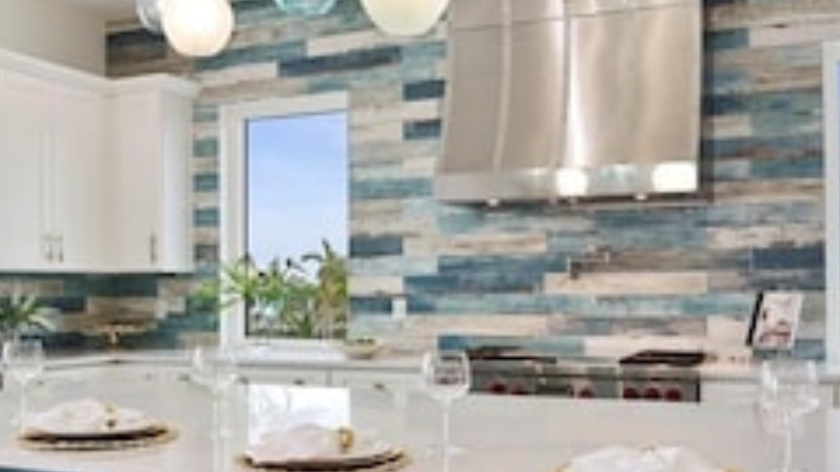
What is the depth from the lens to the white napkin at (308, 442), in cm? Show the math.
Edge pixels: (245, 449), (372, 448)
Real size across the line of sight ≈ 23.8 cm
Size in pixels = √((372 − 245)² + (449 − 448)²) = 127 px
Focal length ≈ 1060 px
Depth = focal length × real size / size in pixels = 1060 × 23.8 / 127 = 198.6 cm
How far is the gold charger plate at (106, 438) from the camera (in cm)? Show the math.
Edge pixels: (20, 442), (175, 433)
Real size across the line of sight ≈ 33.2 cm
Size in pixels = √((175 − 20)² + (442 − 433)²) = 155 px
Depth = focal length × real size / size in pixels = 1060 × 33.2 / 155 = 227.0 cm
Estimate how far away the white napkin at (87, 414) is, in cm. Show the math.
Edge pixels: (23, 419), (155, 419)
Real size across the line of sight ≈ 28.9 cm
Size in pixels = 155 − 23 = 132 px
Depth = focal length × real size / size in pixels = 1060 × 28.9 / 132 = 232.1 cm
